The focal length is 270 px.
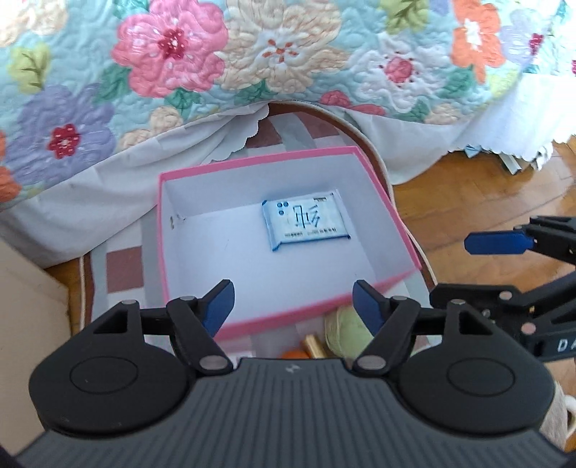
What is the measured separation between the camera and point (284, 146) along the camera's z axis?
47.3 centimetres

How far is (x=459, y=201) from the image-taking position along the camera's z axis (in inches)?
20.68

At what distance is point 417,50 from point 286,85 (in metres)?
0.183

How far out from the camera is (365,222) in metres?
0.402

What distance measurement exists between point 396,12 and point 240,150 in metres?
0.330

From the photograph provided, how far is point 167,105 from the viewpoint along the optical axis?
1.066 ft

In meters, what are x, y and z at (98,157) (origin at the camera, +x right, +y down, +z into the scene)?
(-0.265, -0.089, 0.294)

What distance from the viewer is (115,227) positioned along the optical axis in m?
0.361

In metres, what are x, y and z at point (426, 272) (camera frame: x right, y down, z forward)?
(0.233, 0.085, 0.415)

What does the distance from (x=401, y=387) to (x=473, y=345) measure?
2.8cm

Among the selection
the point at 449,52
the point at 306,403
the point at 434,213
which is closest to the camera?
the point at 306,403

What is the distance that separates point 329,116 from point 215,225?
9.61 inches

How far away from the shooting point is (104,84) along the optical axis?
0.248 metres

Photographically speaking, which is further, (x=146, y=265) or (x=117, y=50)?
(x=146, y=265)

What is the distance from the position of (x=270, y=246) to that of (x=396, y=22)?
354mm

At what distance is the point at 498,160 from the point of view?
0.656m

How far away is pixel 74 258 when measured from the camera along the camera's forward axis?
339 mm

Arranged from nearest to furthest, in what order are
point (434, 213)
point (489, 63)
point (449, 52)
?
point (449, 52) → point (489, 63) → point (434, 213)

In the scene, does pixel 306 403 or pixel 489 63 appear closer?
pixel 306 403

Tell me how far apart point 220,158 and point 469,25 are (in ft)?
1.538

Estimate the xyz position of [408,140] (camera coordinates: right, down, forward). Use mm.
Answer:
(201, -139, 411)

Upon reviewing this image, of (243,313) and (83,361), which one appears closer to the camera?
(83,361)

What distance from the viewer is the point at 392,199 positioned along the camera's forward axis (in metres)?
0.476
